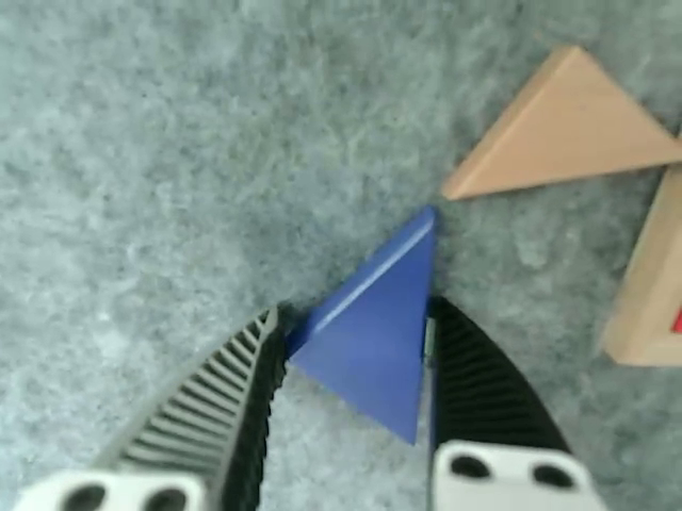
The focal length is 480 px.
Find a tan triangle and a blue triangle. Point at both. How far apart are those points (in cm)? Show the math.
Tan triangle: at (571, 127), depth ≈ 9.1 cm
Blue triangle: at (358, 343), depth ≈ 11.4 cm
Offset across the image ≈ 5.9 cm
Depth offset = 11.4 − 9.1 = 2.3 cm
Total distance = √(offset across the image² + depth offset²) = √(5.9² + 2.3²) = 6.3 cm
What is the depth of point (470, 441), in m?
0.081
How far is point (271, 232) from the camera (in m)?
0.110
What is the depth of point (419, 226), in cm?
10.4
